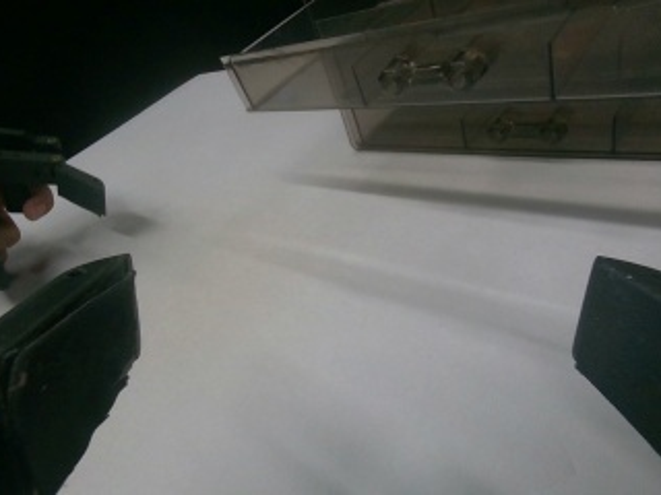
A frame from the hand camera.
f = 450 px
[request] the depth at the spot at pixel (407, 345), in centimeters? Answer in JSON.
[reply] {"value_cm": 17.3}
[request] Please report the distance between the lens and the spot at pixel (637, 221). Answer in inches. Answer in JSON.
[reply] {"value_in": 7.2}
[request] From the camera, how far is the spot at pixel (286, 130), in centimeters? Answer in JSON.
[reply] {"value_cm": 38.1}
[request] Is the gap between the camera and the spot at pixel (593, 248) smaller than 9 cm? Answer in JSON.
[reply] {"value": false}
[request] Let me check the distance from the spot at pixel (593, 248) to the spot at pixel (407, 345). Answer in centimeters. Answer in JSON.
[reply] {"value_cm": 8.3}
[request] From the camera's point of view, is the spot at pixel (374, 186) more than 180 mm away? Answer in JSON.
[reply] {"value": true}
